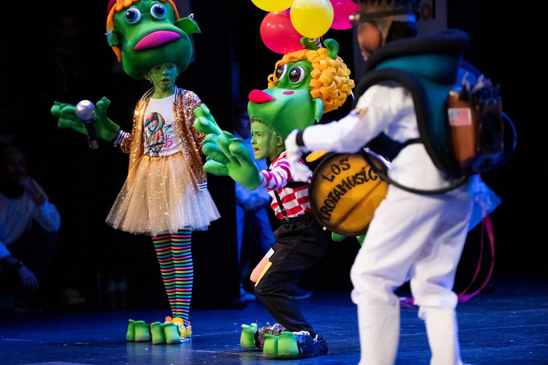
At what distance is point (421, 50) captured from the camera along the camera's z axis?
409 centimetres

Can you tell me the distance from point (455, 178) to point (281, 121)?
232cm

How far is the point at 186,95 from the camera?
7.88m

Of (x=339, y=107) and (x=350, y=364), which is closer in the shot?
(x=350, y=364)

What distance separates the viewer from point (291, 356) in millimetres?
5965

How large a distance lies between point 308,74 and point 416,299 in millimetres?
2505

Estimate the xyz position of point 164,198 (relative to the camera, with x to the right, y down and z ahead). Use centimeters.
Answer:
(-63, 9, 764)

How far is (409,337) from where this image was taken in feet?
22.5

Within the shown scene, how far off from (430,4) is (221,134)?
561cm

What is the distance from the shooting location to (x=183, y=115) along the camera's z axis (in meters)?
7.75

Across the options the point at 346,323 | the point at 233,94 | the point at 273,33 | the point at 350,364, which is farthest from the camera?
the point at 233,94

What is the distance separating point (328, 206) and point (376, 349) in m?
1.89

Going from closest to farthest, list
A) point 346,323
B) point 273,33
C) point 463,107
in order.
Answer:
point 463,107
point 273,33
point 346,323

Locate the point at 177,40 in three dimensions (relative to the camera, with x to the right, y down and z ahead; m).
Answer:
(-0.56, -0.82, 7.64)

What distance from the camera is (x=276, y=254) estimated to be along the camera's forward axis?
6398 millimetres

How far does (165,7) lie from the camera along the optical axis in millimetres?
7785

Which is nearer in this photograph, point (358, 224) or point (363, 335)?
point (363, 335)

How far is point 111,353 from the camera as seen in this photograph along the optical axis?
6.66 metres

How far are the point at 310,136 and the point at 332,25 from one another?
9.57 ft

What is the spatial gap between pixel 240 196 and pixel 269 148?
4.86 metres

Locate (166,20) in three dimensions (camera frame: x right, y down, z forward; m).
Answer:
(-0.63, -0.95, 7.74)

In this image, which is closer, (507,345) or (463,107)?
(463,107)

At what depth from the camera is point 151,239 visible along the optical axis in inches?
453
